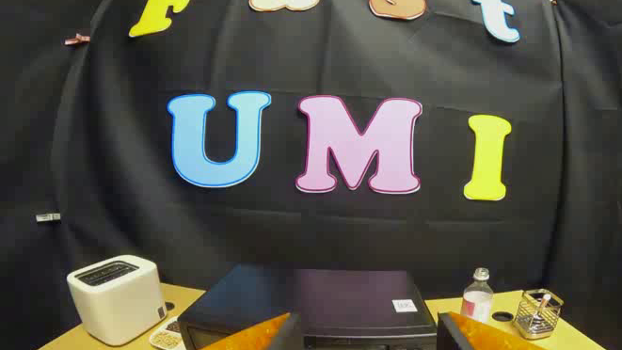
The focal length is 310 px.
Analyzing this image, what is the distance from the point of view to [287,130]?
86.0 cm

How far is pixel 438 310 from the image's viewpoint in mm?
657

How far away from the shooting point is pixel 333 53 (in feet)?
2.838

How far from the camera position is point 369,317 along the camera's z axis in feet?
1.120

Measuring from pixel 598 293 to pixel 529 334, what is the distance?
1.876 feet

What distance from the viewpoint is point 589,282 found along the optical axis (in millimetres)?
677

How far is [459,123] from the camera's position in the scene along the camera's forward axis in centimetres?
85.6

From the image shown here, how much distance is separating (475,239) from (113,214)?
1171 millimetres

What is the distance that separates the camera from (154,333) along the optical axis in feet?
1.666

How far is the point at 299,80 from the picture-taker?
0.866 metres

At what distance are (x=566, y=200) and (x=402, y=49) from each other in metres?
0.848

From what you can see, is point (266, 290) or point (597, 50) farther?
point (597, 50)

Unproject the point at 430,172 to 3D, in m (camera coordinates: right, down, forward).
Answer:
(0.347, -0.010, 0.853)

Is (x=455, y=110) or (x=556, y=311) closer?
(x=556, y=311)

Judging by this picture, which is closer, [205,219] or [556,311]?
[556,311]

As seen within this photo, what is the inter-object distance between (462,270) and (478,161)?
0.405 meters

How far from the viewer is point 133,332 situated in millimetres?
481

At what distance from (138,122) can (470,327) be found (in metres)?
1.016

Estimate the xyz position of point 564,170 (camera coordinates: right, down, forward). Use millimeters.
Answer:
(916, -33, 853)

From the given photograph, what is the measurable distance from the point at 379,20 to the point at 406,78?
0.255 m

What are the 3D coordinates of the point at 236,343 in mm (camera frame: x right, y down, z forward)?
(-35, 78, 108)
